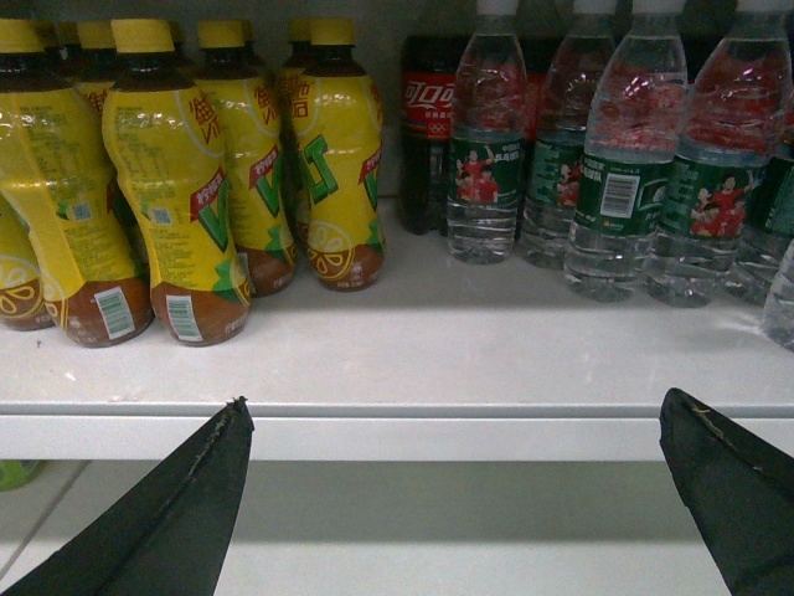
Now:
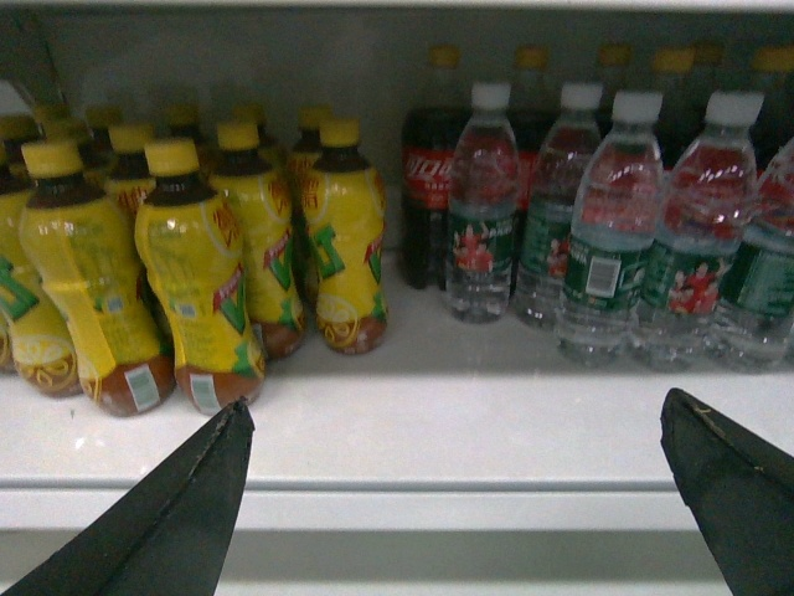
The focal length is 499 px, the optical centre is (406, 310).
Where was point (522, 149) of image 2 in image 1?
[530, 71]
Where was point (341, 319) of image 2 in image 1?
[334, 248]
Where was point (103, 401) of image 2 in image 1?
[71, 326]
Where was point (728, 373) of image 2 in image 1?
[752, 308]
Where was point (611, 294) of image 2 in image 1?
[627, 215]
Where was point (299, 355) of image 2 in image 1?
[289, 292]
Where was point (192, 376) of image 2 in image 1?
[169, 298]
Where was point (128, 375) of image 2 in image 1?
[98, 297]
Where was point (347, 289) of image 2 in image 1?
[341, 214]
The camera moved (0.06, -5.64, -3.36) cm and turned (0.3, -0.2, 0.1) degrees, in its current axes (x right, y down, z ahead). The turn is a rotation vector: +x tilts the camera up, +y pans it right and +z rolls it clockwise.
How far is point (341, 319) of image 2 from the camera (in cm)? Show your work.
In image 1: (334, 248)
Lens distortion: small
Corrected for the turn = (334, 248) rotated by (-0.3, 0.2, -0.1) degrees = (336, 251)
Shift in y = 251 - 319 = -68 px
Pixels from centre = 251 - 310 = -59 px
Depth = (focal length * move down - pixels from centre * move ahead) / shift = (499 * (-5.64) - (-59) * (-3.36)) / (-68) = (-2814.36 - 198.24) / (-68) = -3012.6 / (-68) = 44.3 cm
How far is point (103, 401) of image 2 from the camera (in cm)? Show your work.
In image 1: (71, 326)
Lens distortion: small
Corrected for the turn = (71, 326) rotated by (-0.3, 0.2, -0.1) degrees = (73, 329)
Shift in y = 329 - 401 = -72 px
Pixels from centre = 329 - 310 = 19 px
Depth = (focal length * move down - pixels from centre * move ahead) / shift = (499 * (-5.64) - 19 * (-3.36)) / (-72) = (-2814.36 - (-63.84)) / (-72) = -2750.52 / (-72) = 38.2 cm
